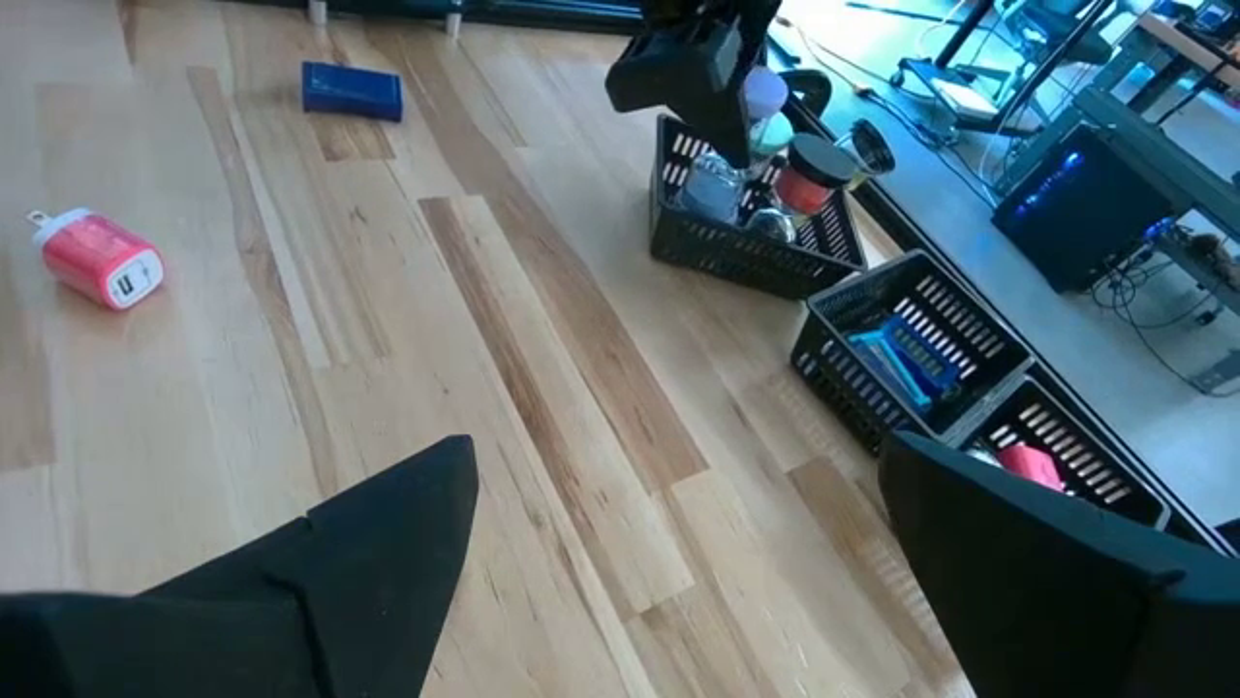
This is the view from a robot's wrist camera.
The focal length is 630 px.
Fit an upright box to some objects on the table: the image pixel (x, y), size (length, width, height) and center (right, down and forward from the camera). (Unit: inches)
1. pink usb charger: [95, 256]; [1.8, 1.1, 1.2]; [-9.3, -1.4, 11.1] in

